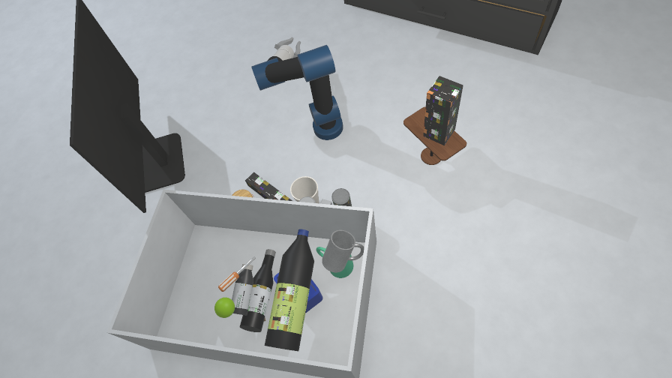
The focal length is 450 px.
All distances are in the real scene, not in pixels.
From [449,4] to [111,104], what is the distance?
120.1 cm

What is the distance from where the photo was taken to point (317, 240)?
54.21 inches

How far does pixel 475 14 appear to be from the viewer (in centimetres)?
161.9

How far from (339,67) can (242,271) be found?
90.2 centimetres

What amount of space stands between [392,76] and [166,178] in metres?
0.894

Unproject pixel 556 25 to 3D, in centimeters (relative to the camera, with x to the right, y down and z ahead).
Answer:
(83.6, -61.9, 170.2)

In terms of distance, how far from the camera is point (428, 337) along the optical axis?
3.941 feet

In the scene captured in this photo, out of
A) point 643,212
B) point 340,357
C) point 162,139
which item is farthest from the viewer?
point 162,139

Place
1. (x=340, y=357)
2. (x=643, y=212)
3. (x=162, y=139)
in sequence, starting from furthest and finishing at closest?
(x=162, y=139)
(x=643, y=212)
(x=340, y=357)

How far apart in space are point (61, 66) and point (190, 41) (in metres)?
0.570

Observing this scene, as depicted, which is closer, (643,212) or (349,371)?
(349,371)

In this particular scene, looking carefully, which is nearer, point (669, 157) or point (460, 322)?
point (460, 322)

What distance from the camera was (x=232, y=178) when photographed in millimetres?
1533

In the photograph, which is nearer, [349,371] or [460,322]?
[349,371]

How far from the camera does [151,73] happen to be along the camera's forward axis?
183.6 cm

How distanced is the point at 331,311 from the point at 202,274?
0.414m

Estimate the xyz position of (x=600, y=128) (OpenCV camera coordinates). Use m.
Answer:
(0.859, -0.196, 1.457)

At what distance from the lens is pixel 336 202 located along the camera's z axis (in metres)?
1.287

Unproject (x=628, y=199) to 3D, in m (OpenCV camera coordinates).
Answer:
(0.865, 0.030, 1.327)

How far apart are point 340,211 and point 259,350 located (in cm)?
44.7

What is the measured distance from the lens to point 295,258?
3.841 ft

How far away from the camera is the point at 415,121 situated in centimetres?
139.4

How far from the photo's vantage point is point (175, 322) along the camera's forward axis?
4.269ft
